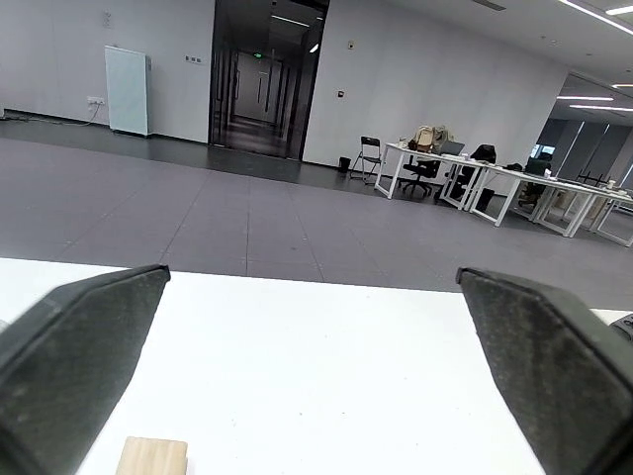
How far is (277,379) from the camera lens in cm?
26.8

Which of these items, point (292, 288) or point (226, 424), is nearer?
point (226, 424)

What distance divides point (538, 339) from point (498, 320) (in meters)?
0.013

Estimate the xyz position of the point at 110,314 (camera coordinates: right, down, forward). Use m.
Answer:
(-0.047, 0.014, 0.070)

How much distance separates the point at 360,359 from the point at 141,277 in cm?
26.9

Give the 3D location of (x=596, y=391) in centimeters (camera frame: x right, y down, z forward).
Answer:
(4.7, 2.3, 4.9)

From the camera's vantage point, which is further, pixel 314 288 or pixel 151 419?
pixel 314 288

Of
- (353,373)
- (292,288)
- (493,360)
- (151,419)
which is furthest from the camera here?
(292,288)

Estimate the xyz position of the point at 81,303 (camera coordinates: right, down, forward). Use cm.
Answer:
(-4.7, 1.0, 6.1)

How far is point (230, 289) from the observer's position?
37.6 centimetres

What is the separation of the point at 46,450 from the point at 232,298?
0.315 meters

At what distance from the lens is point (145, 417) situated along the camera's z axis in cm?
21.6

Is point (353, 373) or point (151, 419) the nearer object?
point (151, 419)

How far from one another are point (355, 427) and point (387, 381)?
6.4 cm

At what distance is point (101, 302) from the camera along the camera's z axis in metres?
0.066

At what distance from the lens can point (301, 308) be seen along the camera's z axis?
37.2 cm

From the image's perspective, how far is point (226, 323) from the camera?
0.320 meters

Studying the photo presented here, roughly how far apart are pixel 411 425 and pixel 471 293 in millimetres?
217

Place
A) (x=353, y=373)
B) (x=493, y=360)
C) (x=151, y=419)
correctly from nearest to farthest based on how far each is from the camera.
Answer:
1. (x=493, y=360)
2. (x=151, y=419)
3. (x=353, y=373)

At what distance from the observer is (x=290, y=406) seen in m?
0.247

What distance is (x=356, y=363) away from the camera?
306 millimetres

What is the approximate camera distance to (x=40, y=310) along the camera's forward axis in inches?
2.24

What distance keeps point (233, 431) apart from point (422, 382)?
0.608 ft
